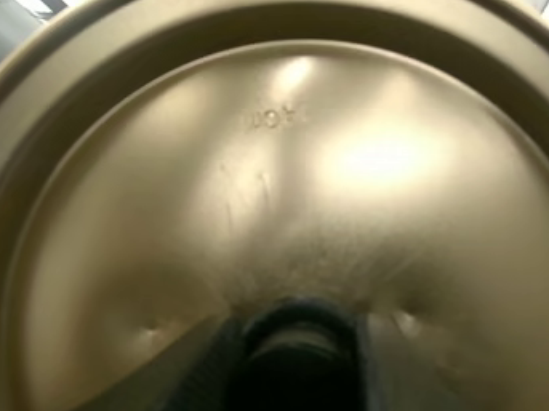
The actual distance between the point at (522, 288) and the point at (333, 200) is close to 4.8 centimetres.
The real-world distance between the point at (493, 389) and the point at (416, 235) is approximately 3.9 centimetres.
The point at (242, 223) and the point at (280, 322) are 2.7 centimetres apart.
